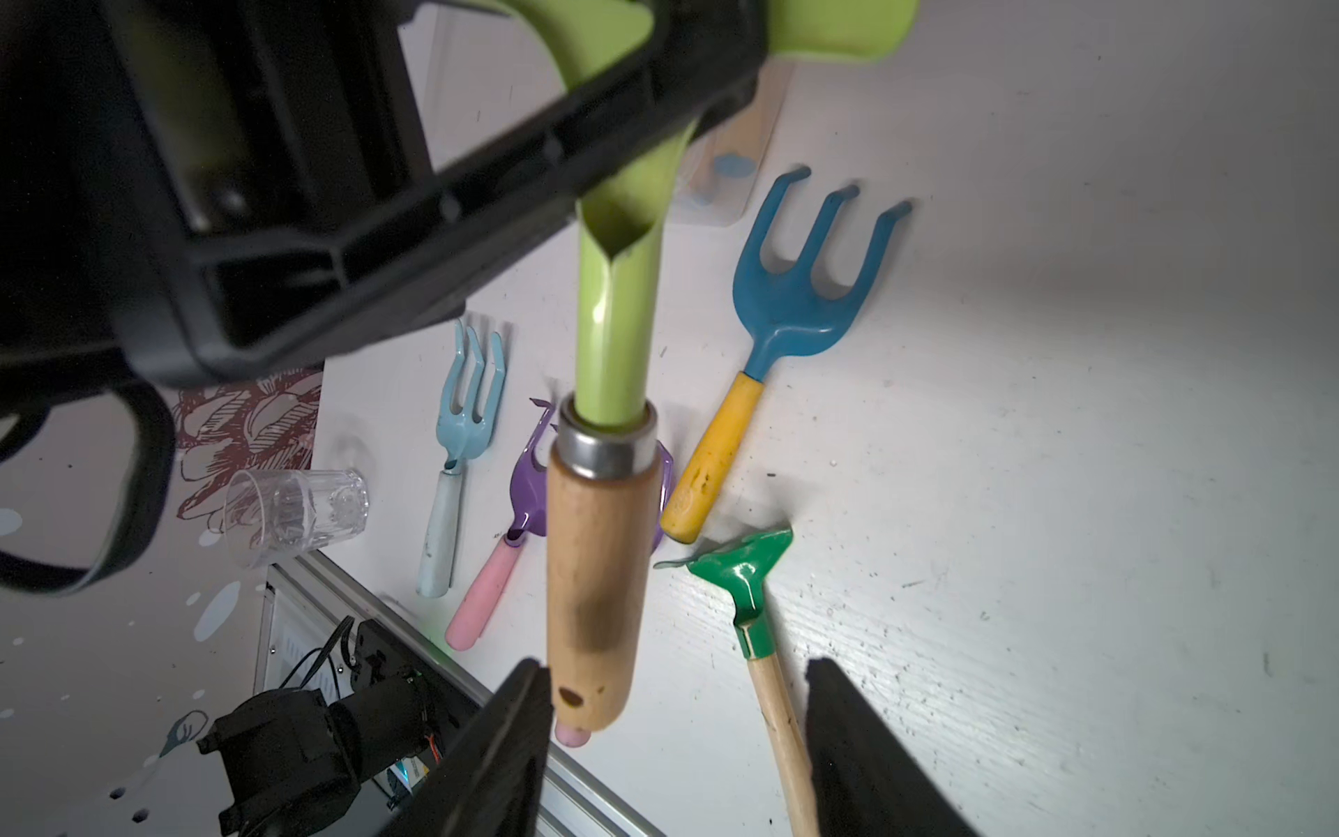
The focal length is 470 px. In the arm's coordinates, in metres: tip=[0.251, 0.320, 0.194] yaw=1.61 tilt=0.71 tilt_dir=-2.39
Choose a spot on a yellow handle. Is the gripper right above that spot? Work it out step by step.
Yellow handle: at (713, 457)
Spot straight below the gripper: (837, 534)
Gap right in the picture ≈ -0.064 m
Gap up in the picture ≈ 0.039 m
Picture right, in the arm's axes = (cos(yaw), sin(yaw)) = (cos(1.61), sin(1.61)) = (-0.039, 0.999)
Picture up, in the arm's axes = (-sin(yaw), cos(yaw)) = (-0.999, -0.039)
Move = gap right * picture right + gap up * picture up = -0.064 * (-0.039, 0.999) + 0.039 * (-0.999, -0.039) = (-0.036, -0.065) m
Goal = tip + move = (0.251, 0.320) + (-0.036, -0.065) = (0.215, 0.255) m
Length of the move = sqrt((-0.036)^2 + (-0.065)^2) = 0.074 m
Lined up (within 0.02 m)? 0.074 >= 0.02, so no
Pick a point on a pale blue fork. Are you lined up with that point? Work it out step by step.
Pale blue fork: at (462, 431)
Spot straight below the gripper: (837, 534)
Gap right in the picture ≈ -0.296 m
Gap up in the picture ≈ 0.054 m
Picture right, in the arm's axes = (cos(yaw), sin(yaw)) = (cos(1.61), sin(1.61)) = (-0.039, 0.999)
Picture up, in the arm's axes = (-sin(yaw), cos(yaw)) = (-0.999, -0.039)
Move = gap right * picture right + gap up * picture up = -0.296 * (-0.039, 0.999) + 0.054 * (-0.999, -0.039) = (-0.042, -0.298) m
Goal = tip + move = (0.251, 0.320) + (-0.042, -0.298) = (0.209, 0.022) m
Length of the move = sqrt((-0.042)^2 + (-0.298)^2) = 0.301 m
Lined up (within 0.02 m)? 0.301 >= 0.02, so no
